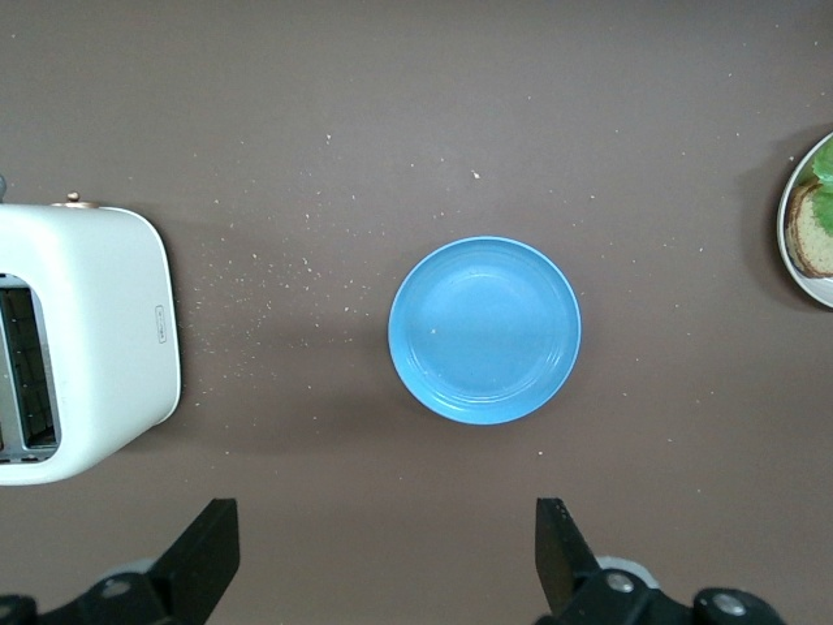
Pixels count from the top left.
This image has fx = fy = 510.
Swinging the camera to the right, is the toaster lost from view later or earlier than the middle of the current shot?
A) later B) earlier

B)

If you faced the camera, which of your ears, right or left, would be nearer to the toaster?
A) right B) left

A)

